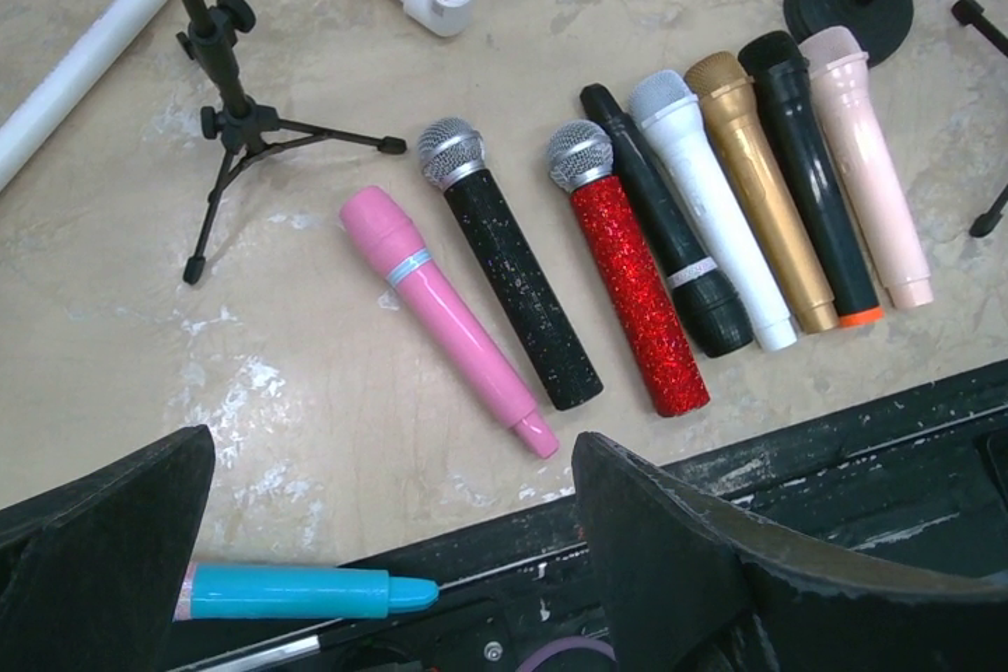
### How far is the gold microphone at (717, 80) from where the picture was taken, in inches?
18.3 in.

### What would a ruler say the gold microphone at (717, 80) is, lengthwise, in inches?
9.2 in.

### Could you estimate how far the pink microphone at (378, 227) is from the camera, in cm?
43.0 cm.

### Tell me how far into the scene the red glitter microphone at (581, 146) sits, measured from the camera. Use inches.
17.5 in.

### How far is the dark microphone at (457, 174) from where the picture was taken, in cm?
44.2 cm.

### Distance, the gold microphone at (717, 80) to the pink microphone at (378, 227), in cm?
29.0 cm.

